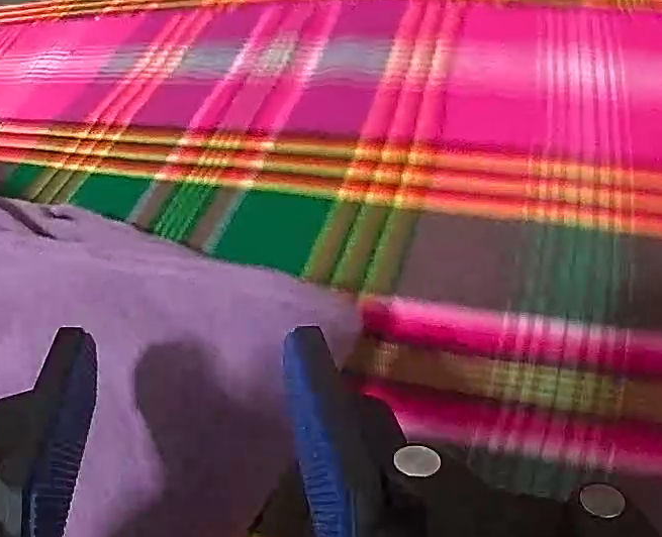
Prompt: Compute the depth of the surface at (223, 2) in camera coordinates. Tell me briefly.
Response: Maybe 13 in.

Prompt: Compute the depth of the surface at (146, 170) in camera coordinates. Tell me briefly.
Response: Maybe 10 in.

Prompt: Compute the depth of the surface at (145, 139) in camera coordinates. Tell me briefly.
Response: Maybe 10 in.

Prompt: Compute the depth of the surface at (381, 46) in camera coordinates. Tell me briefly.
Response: Maybe 10 in.

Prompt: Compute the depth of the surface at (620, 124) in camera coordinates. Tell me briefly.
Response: Maybe 8 in.

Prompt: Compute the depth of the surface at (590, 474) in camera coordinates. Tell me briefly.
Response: Maybe 6 in.

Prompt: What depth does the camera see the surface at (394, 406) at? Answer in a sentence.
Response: Its depth is about 6 in.

